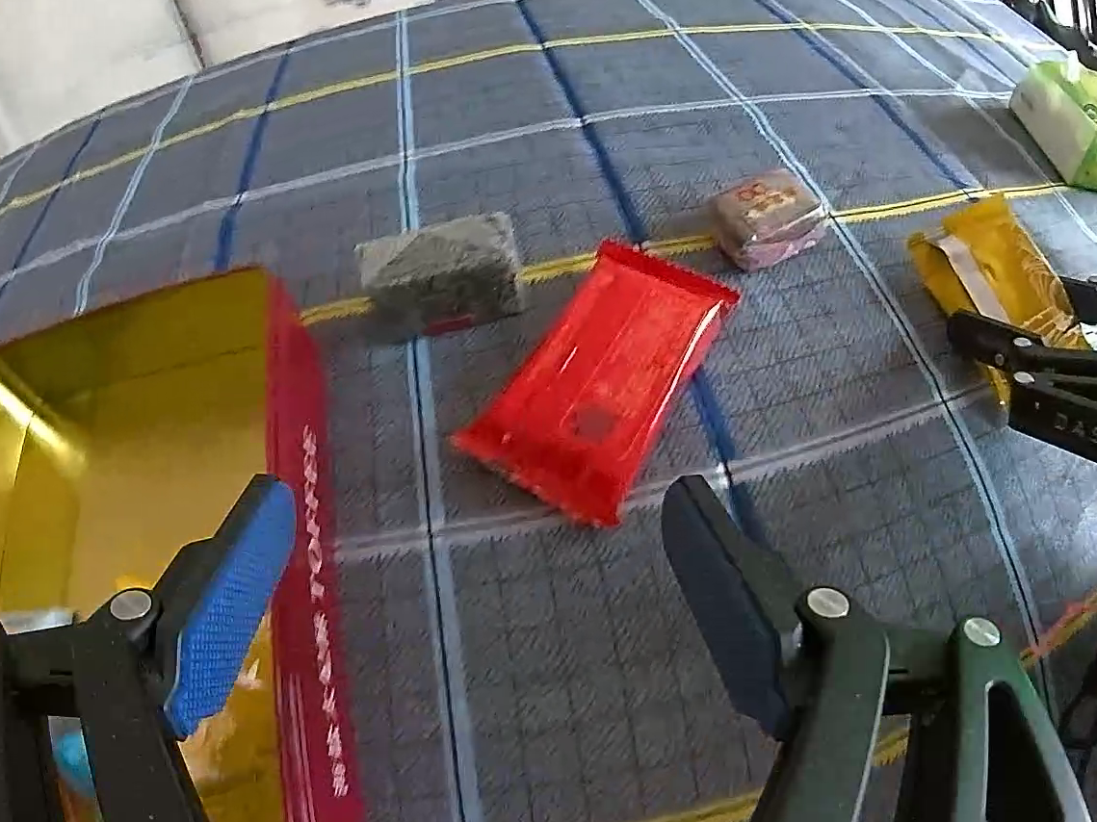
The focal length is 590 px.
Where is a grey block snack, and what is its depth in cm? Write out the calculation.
Position in the image: (443, 275)
Opposite edges: (366, 297), (520, 258)
Span in the image = √((520 - 366)² + (297 - 258)²) = 159 px
Actual span ≈ 6.0 cm
Depth = focal length × actual span / span in the image = 590 × 6.0 / 159 = 22.3 cm
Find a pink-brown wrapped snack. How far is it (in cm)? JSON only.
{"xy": [770, 218], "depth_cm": 22.6}
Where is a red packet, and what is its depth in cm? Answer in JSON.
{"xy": [597, 386], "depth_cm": 20.0}
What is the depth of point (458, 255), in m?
0.221
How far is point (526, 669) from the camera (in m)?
0.158
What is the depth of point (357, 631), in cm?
17.2
